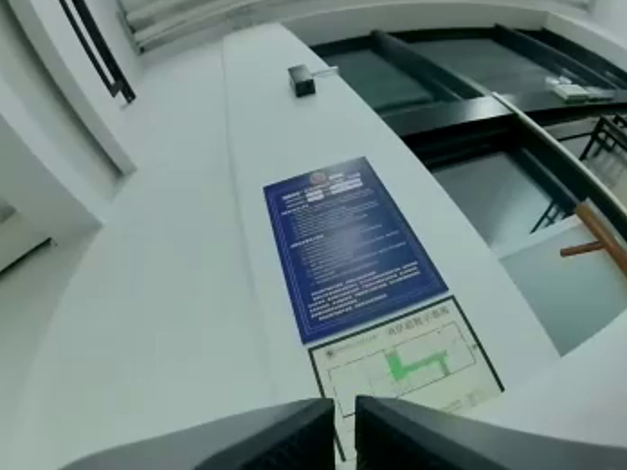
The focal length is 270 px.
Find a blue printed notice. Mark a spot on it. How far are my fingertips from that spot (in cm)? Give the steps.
Where the fingertips would meet: at (362, 391), depth ≈ 11.0 cm
Blue printed notice: at (355, 265), depth ≈ 56.9 cm
Ahead = object depth − fingertip depth = 56.9 − 11.0 = 45.9 cm
Right of the fingertips ≈ 1.8 cm
Down from the fingertips ≈ -5.5 cm
Total distance = √(ahead² + right² + down²) = √(45.9² + 1.8² + (-5.5)²) = 46.3 cm
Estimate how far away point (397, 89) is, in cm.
193.8
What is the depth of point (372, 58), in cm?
232.8
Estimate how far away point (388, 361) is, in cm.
46.5
